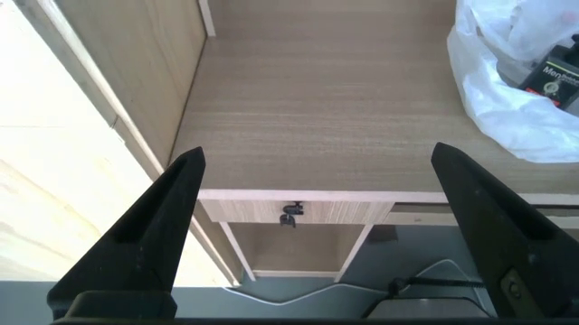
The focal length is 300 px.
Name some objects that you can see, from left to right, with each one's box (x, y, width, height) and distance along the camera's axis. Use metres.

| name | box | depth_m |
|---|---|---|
| white plastic bag | [447, 0, 132, 162] | 0.499 |
| black bottle | [519, 34, 60, 76] | 0.378 |

